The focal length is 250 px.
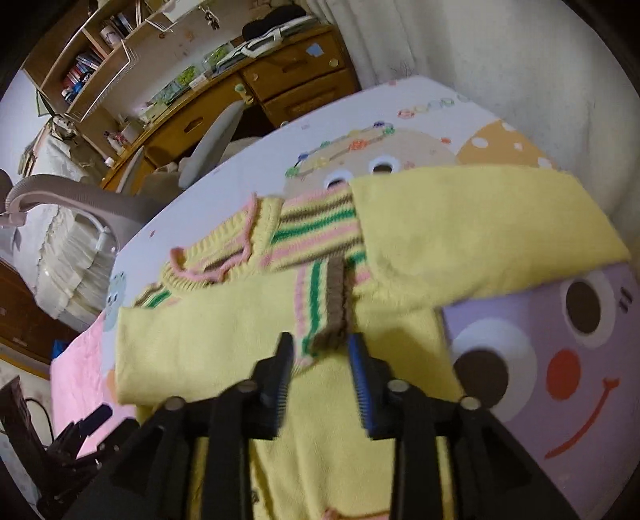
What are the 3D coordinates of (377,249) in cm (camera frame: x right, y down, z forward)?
(3.7, -1.8, 16.0)

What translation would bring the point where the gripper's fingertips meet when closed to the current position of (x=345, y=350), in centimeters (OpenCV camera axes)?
(1.4, 1.0, 1.6)

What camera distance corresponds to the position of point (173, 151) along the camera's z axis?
0.744 meters

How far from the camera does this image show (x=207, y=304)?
0.185 meters

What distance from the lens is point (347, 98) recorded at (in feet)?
0.953

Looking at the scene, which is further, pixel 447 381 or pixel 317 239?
pixel 317 239

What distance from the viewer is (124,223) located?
0.370 m

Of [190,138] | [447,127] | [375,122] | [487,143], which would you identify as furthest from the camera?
[190,138]

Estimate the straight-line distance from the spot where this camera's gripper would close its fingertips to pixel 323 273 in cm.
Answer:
4.7

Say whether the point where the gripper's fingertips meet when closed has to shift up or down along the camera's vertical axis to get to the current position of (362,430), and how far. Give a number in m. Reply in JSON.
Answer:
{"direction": "down", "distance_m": 0.054}

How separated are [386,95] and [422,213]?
0.229 meters

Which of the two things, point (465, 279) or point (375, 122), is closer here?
point (465, 279)

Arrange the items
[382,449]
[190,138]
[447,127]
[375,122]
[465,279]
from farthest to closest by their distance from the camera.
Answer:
[190,138] > [375,122] > [447,127] > [465,279] > [382,449]

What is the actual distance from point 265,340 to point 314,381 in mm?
43

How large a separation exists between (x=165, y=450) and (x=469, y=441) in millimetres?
88

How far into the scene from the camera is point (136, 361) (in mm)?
185

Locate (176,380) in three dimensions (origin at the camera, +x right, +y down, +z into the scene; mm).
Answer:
(-123, 89, 167)

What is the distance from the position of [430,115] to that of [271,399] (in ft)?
0.993

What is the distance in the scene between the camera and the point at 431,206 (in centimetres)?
16.0

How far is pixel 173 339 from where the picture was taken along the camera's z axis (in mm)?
185

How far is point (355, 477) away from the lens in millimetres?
107

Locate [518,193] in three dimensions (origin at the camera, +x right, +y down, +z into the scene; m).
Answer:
(0.158, -0.065, 0.139)

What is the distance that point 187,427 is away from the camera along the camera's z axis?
60 millimetres

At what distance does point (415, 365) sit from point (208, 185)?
347mm

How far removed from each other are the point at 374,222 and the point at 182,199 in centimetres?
32.4

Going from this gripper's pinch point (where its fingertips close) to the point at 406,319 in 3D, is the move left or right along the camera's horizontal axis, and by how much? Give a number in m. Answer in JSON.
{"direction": "right", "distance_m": 0.050}
